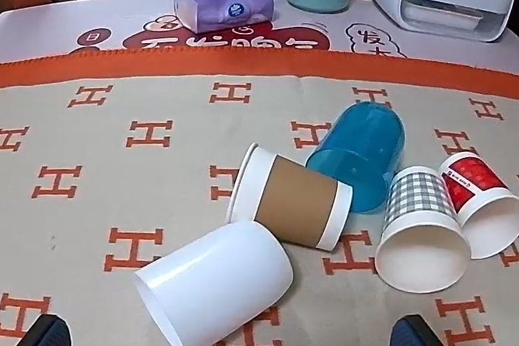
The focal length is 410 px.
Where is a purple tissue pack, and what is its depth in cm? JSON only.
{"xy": [219, 3], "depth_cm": 56.0}
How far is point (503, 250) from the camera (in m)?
0.315
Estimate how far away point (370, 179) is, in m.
0.316
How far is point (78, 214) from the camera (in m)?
0.348
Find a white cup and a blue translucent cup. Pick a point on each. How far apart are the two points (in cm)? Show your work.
White cup: at (226, 277), depth ≈ 24.8 cm
Blue translucent cup: at (360, 149), depth ≈ 31.5 cm
Gap across the image ≈ 13.8 cm
Depth gap = 31.5 - 24.8 = 6.7 cm
Straight-line distance = sqrt(gap across the image^2 + depth gap^2) = sqrt(13.8^2 + 6.7^2) = 15.3 cm
